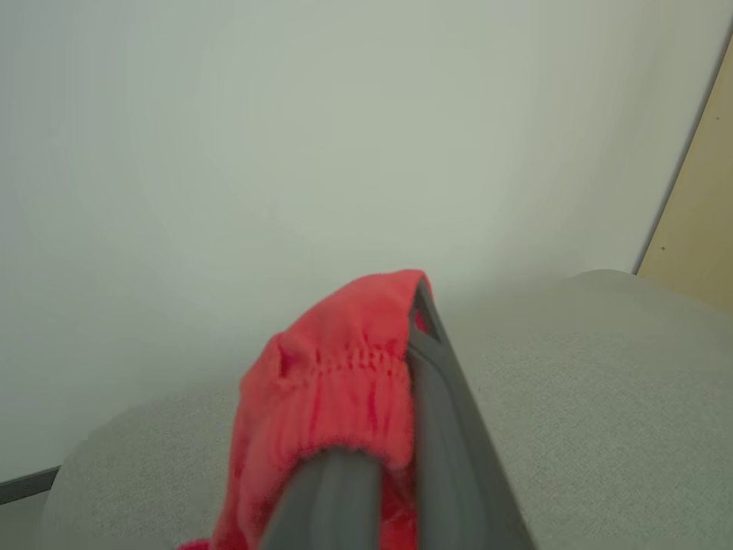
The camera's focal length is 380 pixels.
What's the depth to the spot at (x=631, y=106)? A rough figure will do. -> 36 inches
Is the spot at (x=194, y=351) or the spot at (x=545, y=422) the nearer one? -> the spot at (x=545, y=422)
How much distance separates the camera from the spot at (x=448, y=293)? A rough figure will do. -> 36 inches
What's the camera depth reading for the spot at (x=114, y=238)? A rough figure will do. -> 22 inches
Of the spot at (x=535, y=250) and the spot at (x=148, y=37), which sits deeper in the scene? -> the spot at (x=535, y=250)
If I drew a straight line from the spot at (x=448, y=293) to the spot at (x=114, y=238), how long would it be? A rough figure will do. -> 26 inches
